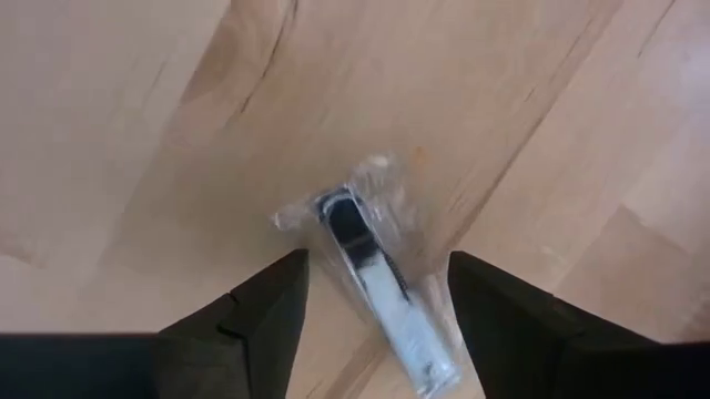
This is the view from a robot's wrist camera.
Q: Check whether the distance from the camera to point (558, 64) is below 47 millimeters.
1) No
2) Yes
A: 1) No
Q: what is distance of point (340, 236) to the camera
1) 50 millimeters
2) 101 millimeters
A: 2) 101 millimeters
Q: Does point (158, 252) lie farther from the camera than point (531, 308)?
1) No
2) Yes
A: 2) Yes
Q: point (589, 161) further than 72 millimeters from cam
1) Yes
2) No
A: 1) Yes
